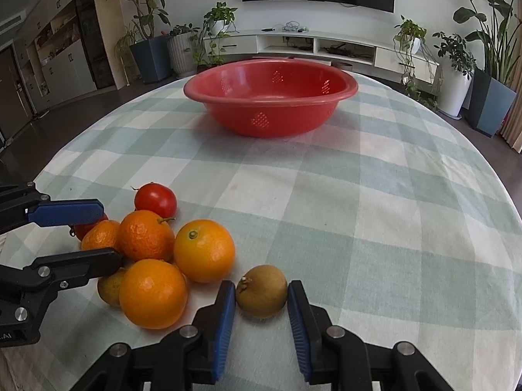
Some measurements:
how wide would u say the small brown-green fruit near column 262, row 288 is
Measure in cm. Roughly 2.5 cm.
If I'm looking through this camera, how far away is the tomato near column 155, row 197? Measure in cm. Its depth is about 15.5 cm.
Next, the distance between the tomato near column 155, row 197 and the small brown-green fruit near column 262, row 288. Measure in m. Best guess: 0.101 m.
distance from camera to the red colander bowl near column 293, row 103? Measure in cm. Maybe 16.8 cm.
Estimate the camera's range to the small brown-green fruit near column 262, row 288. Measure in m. Somewhere near 0.111 m.
